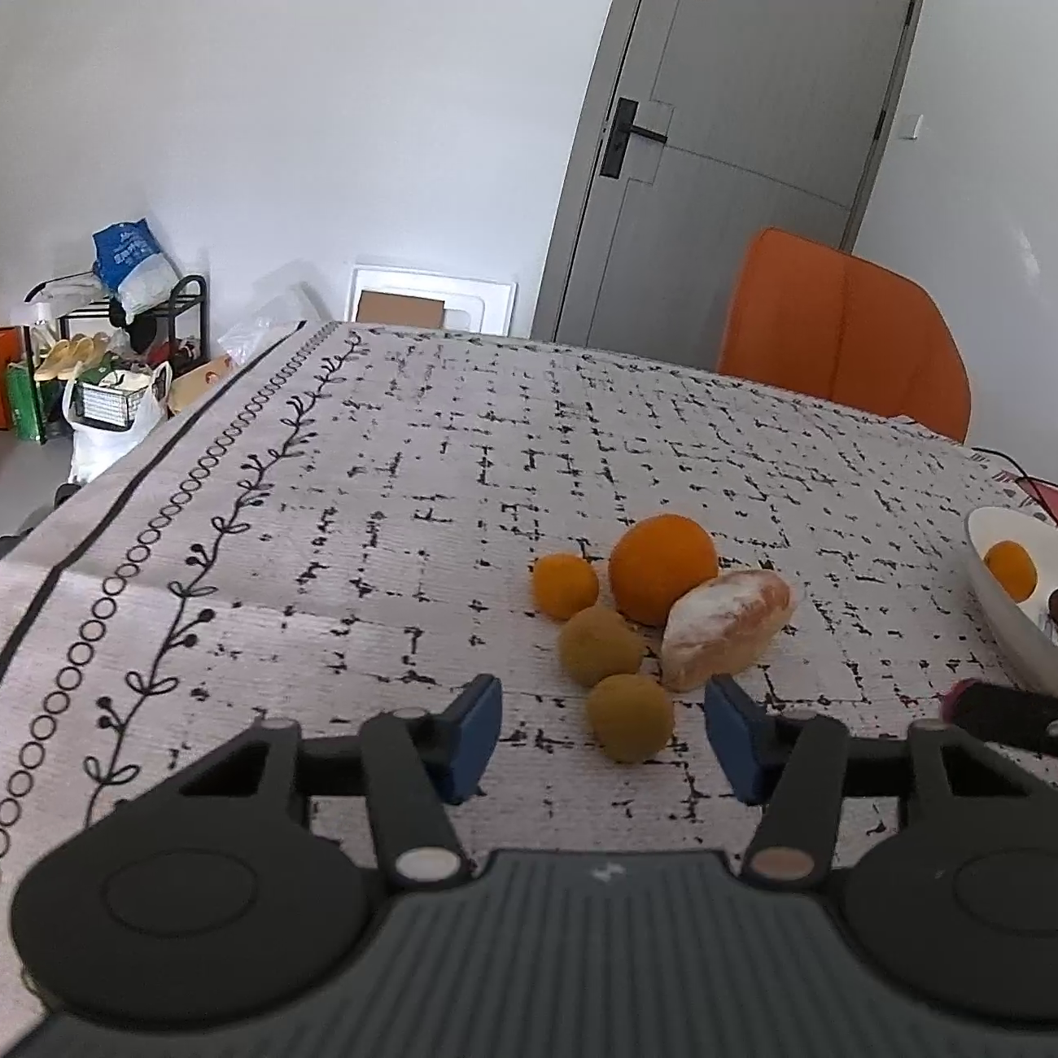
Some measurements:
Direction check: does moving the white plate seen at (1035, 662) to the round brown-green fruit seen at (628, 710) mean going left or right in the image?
left

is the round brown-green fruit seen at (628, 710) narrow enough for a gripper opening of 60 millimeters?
yes

